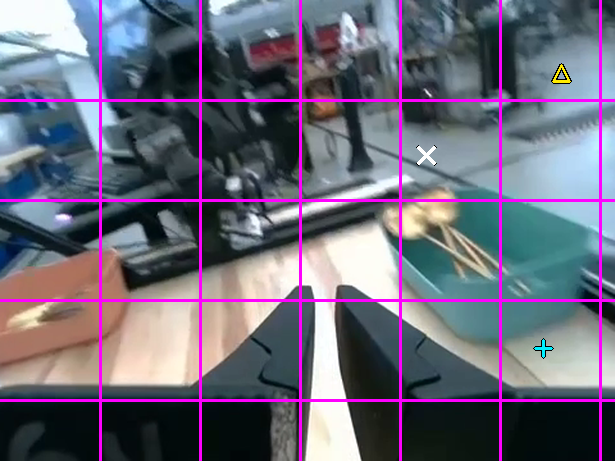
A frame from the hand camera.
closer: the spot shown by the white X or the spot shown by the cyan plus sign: The spot shown by the cyan plus sign
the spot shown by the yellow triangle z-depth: 16.2 feet
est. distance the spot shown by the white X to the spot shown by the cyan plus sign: 11.9 feet
